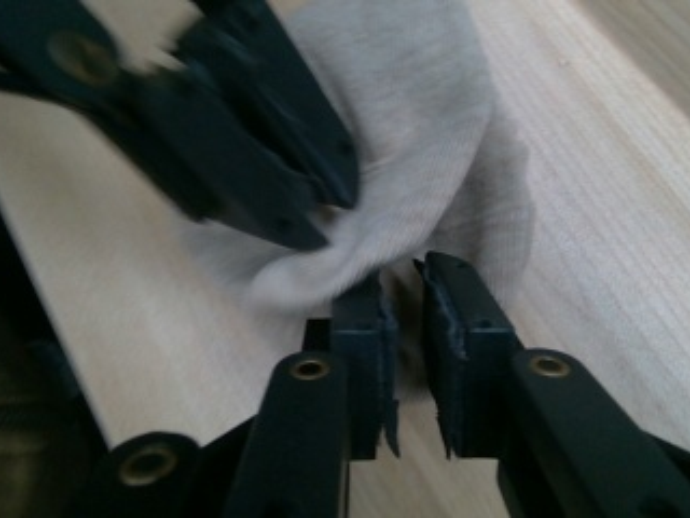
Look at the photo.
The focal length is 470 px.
[request] Compute the depth of the surface at (203,180) in camera coordinates. [m] Roughly is fine.
[reply] 0.08
[request] Give me the depth of the surface at (570,264). [m] Roughly is fine.
[reply] 0.12
[request] Tell me how far it is between the surface at (606,178) and the surface at (563,225). [m] Roughly is fine.
[reply] 0.02
[request] I want to know how far the surface at (570,264) is from the surface at (348,357). [m] Roughly is fine.
[reply] 0.08
[request] What's the z-distance of the surface at (559,227) from the camera, in m? Roughly is fine.
[reply] 0.12
[request] What is the distance between the camera and the surface at (348,357), in m? Roughly is fine.
[reply] 0.06
[request] the camera and the surface at (214,473) less than 0.03m apart?
[reply] no
